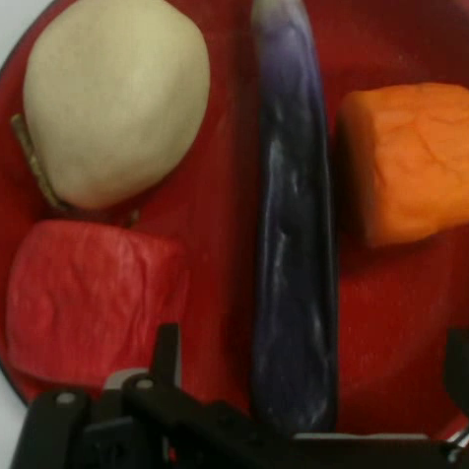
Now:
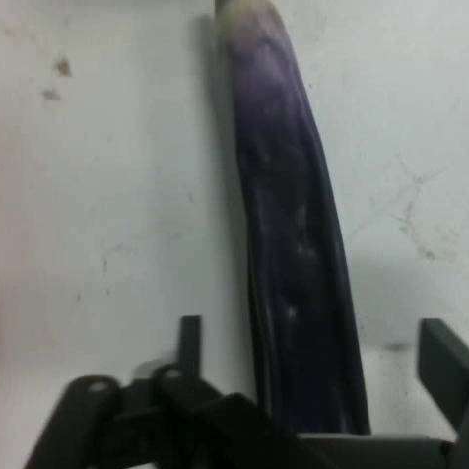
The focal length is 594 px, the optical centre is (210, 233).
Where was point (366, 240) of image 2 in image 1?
out of view
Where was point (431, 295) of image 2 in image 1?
out of view
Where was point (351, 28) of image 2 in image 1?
out of view
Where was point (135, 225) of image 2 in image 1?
out of view
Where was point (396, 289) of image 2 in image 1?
out of view
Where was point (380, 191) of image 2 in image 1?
out of view
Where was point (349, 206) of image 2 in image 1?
out of view
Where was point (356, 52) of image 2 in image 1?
out of view
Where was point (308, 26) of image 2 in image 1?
out of view
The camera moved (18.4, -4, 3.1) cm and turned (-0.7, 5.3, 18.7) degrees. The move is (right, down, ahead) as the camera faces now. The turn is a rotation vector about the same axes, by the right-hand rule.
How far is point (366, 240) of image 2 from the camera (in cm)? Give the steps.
Same point in image 1: out of view, so can't triangulate
Estimated depth: about 22.5 cm
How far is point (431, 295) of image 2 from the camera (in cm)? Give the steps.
Same point in image 1: out of view, so can't triangulate
Estimated depth: about 22.2 cm
